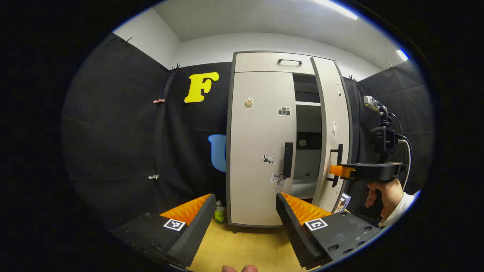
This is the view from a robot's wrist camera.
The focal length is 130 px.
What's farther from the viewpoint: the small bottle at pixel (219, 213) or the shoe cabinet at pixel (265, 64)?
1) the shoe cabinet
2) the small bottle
2) the small bottle
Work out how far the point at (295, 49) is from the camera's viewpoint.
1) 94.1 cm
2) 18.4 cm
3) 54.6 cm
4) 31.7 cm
1) 94.1 cm
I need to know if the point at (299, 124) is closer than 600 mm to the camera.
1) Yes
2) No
2) No
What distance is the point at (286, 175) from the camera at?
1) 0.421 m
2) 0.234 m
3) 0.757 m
1) 0.421 m
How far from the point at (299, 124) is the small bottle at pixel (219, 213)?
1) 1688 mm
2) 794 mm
2) 794 mm
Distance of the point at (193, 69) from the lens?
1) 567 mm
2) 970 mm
2) 970 mm
